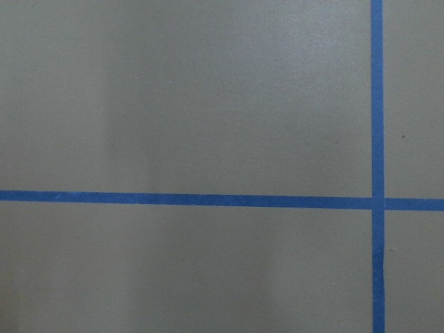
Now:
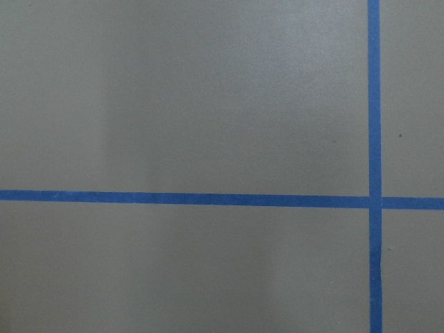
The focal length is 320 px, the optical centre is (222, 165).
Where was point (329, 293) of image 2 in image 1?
[331, 294]
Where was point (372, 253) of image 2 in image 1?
[374, 254]
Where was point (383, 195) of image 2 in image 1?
[386, 196]
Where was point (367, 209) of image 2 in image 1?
[370, 210]
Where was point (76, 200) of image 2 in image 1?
[79, 200]
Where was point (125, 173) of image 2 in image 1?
[128, 173]
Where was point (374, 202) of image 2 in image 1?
[377, 203]
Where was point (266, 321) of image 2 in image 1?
[269, 322]
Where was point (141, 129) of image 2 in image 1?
[144, 130]
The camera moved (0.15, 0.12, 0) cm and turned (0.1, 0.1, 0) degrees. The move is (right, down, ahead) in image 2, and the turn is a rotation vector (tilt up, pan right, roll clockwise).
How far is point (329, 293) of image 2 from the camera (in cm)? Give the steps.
Match in image 1: (331, 294)
Lens distortion: small
Corrected for the turn = (331, 294) rotated by (-0.1, -0.1, 0) degrees = (330, 295)
Shift in y = 295 − 293 = 2 px, too small to triangulate
Depth ≈ 27.1 cm
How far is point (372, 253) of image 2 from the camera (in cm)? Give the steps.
Match in image 1: (374, 254)
Lens distortion: small
Corrected for the turn = (374, 254) rotated by (-0.1, -0.1, 0) degrees = (373, 255)
Shift in y = 255 − 253 = 2 px, too small to triangulate
Depth ≈ 27.0 cm
